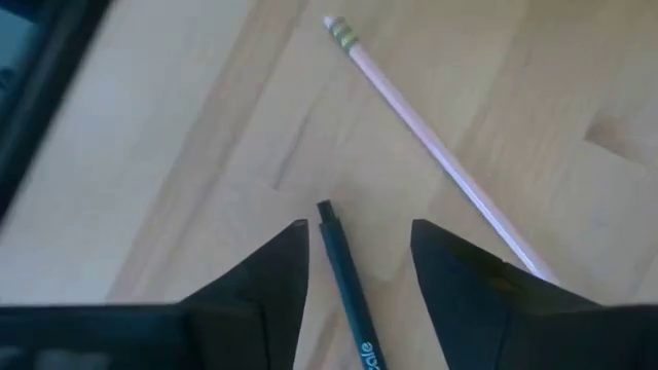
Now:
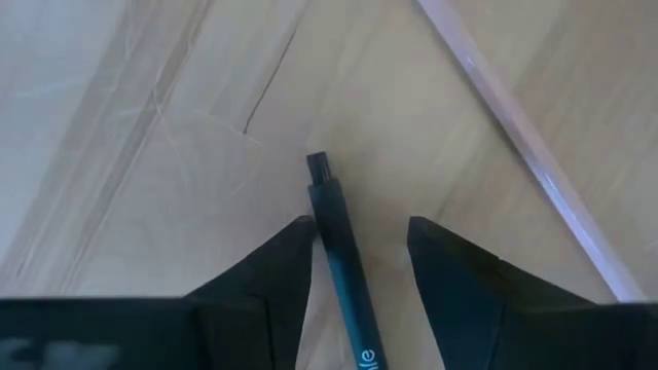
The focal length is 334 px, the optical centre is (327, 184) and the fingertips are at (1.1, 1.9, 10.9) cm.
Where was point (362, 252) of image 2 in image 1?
[359, 271]
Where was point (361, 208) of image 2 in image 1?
[357, 238]
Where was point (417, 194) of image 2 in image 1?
[397, 225]
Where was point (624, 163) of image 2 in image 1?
[544, 199]
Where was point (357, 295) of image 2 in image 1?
[356, 300]
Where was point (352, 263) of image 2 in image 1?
[351, 278]
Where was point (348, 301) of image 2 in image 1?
[350, 307]
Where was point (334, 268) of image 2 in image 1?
[340, 285]
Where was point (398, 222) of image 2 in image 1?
[385, 246]
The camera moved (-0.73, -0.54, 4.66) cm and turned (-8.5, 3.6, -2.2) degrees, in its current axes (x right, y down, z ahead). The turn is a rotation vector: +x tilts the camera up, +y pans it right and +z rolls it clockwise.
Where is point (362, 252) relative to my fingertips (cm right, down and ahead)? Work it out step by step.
Match in image 1: (359, 271)
Lens distortion: small
With the camera's turn undone = (359, 271) rotated by (8.5, -3.6, 2.2) degrees = (335, 220)
Parallax in y = 220 − 252 = -32 px
Pixels from centre = 220 − 184 = 36 px
Depth = (focal length × move down − pixels from centre × move ahead) ÷ parallax = (334 × (-0.54) − 36 × 4.66) ÷ (-32) = (-180.36 − 167.76) ÷ (-32) = -348.12 ÷ (-32) = 10.9 cm
Right of the camera = (x − centre x) × depth ÷ focal length = (362 − 327) × 10.9 ÷ 334 = 1.1 cm
Down from the camera = (y − centre y) × depth ÷ focal length = (252 − 184) × 10.9 ÷ 334 = 2.2 cm
Offset = (right, down, depth) − fingertips = (1.1, 2.2, 10.9) − (1.1, 1.9, 10.9) = (0.0, 0.3, 0.0) cm
Would closing now pinch that exact spot? yes
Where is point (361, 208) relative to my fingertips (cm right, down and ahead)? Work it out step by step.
Match in image 1: (357, 238)
Lens distortion: small
With the camera's turn undone = (357, 238) rotated by (8.5, -3.6, 2.2) degrees = (335, 189)
Parallax in x = 335 − 361 = -26 px
Pixels from centre = 335 − 327 = 8 px
Depth = (focal length × move right − pixels from centre × move ahead) ÷ parallax = (334 × (-0.73) − 8 × 4.66) ÷ (-26) = (-243.82 − 37.28) ÷ (-26) = -281.1 ÷ (-26) = 10.8 cm
Right of the camera = (x − centre x) × depth ÷ focal length = (361 − 327) × 10.8 ÷ 334 = 1.1 cm
Down from the camera = (y − centre y) × depth ÷ focal length = (208 − 184) × 10.8 ÷ 334 = 0.8 cm
Offset = (right, down, depth) − fingertips = (1.1, 0.8, 10.8) − (1.1, 1.9, 10.9) = (0.0, -1.1, -0.1) cm
Would closing now pinch that exact spot? maybe
